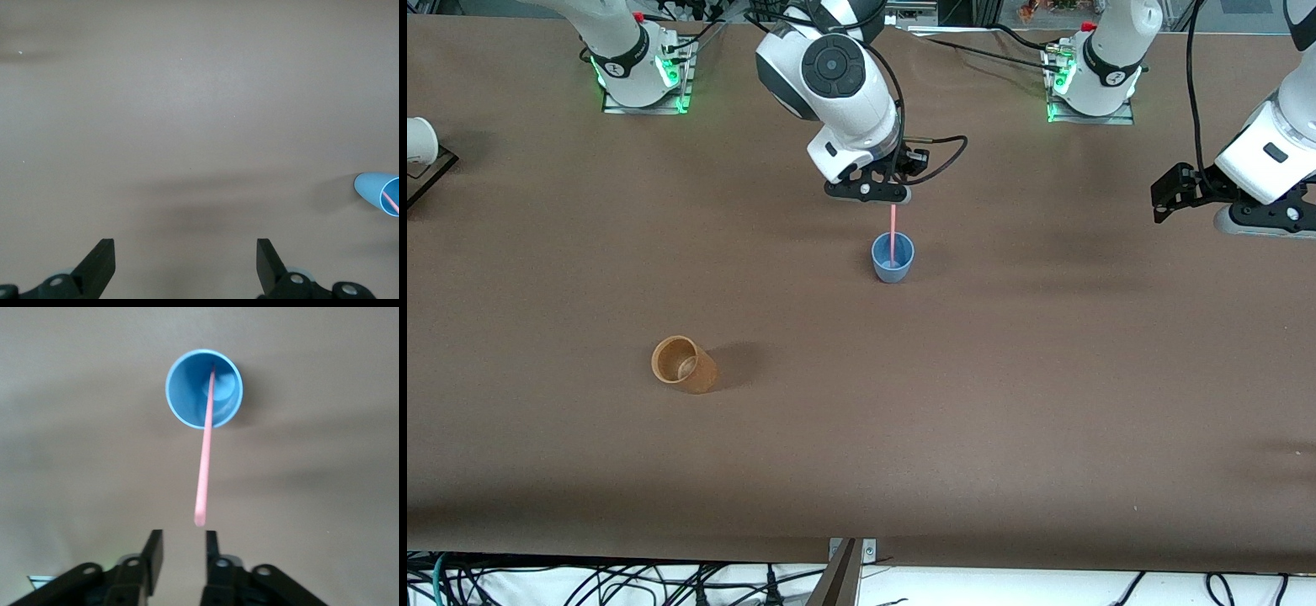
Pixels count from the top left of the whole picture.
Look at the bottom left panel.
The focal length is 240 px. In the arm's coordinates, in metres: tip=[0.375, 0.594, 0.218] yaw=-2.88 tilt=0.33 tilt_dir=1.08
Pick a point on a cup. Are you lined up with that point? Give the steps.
Cup: pixel (187, 400)
Where the gripper would land: (225, 446)
Gap right in the image ~ -0.042 m
Gap up in the image ~ 0.075 m
Image right, in the arm's axes = (cos(yaw), sin(yaw)) = (cos(-2.88), sin(-2.88)) = (-0.966, -0.259)
Image up, in the arm's axes = (-sin(yaw), cos(yaw)) = (0.259, -0.966)
Move = gap right * image right + gap up * image up = -0.042 * (-0.966, -0.259) + 0.075 * (0.259, -0.966) = (0.060, -0.062) m
Goal = tip + move = (0.375, 0.594) + (0.060, -0.062) = (0.435, 0.532) m
Length of the move = sqrt(0.060**2 + (-0.062)**2) = 0.086 m
Lined up (within 0.02 m)? 0.086 >= 0.02, so no
